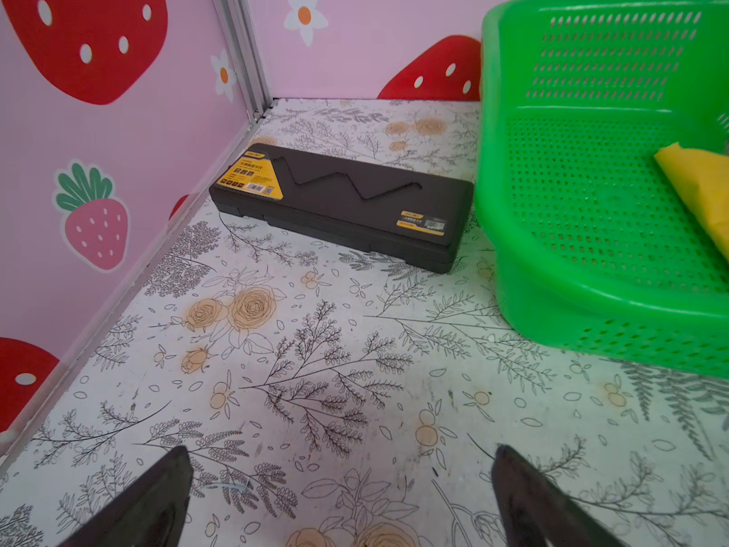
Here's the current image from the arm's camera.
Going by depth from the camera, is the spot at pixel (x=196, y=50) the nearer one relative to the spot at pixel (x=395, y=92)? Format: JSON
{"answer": true}
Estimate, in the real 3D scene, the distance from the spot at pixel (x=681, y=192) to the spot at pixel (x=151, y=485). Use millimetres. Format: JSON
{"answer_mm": 394}
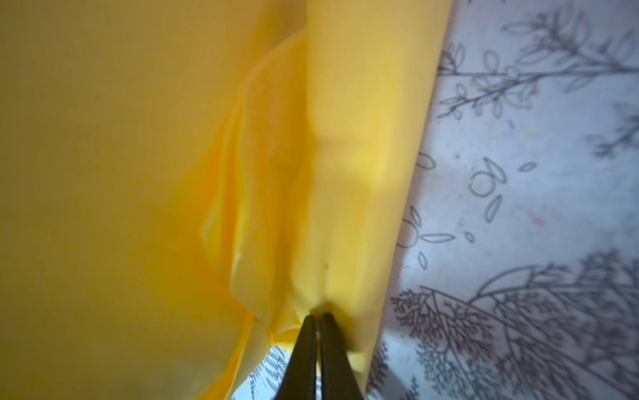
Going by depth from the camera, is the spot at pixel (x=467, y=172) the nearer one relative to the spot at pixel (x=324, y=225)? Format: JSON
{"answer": true}
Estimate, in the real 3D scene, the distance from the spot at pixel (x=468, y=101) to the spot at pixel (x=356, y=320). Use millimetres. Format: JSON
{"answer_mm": 73}
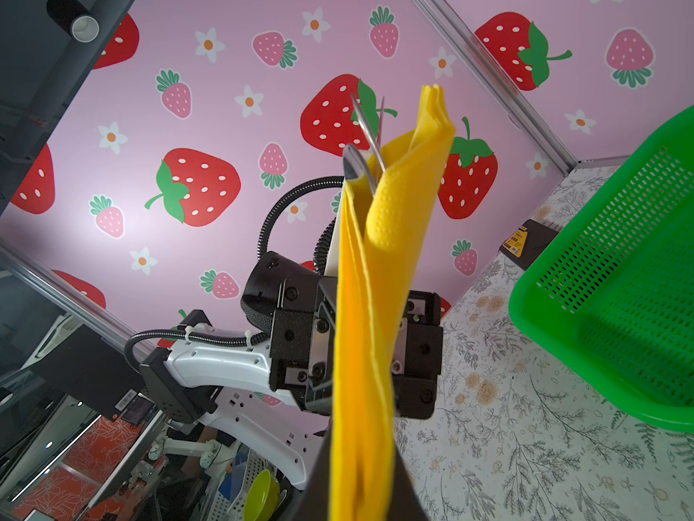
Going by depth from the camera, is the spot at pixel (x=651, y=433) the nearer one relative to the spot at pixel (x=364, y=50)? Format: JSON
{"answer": true}
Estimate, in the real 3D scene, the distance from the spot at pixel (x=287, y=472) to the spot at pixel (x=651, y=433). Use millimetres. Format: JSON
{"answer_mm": 454}
